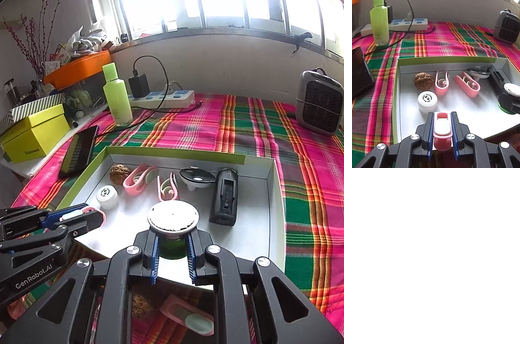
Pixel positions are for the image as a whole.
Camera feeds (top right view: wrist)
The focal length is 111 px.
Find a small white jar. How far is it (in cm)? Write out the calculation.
Position in the image: (427, 101)
Endpoints: (427, 90), (427, 113)
Span in pixels = 113 - 90 = 23 px
Actual span ≈ 3.2 cm
Distance = focal length · actual span / span in pixels = 111 · 3.2 / 23 = 15.4 cm
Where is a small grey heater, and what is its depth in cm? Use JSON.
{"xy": [508, 26], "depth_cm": 33.3}
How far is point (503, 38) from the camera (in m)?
0.371
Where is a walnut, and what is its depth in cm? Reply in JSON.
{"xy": [423, 81], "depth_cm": 16.7}
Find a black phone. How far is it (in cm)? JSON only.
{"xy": [354, 72], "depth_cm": 17.5}
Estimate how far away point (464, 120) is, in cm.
15.7
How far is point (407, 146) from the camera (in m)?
0.067
